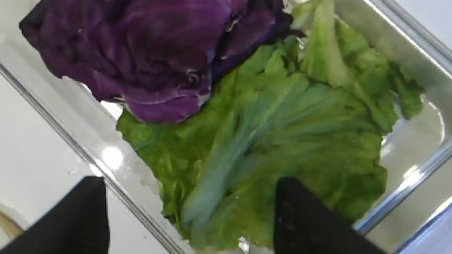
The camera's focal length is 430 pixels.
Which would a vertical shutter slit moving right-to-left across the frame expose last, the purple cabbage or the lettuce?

the purple cabbage

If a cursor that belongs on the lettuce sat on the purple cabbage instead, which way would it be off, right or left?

left

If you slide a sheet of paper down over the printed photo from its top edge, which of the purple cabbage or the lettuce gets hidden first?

the purple cabbage

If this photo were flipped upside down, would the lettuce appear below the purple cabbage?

no

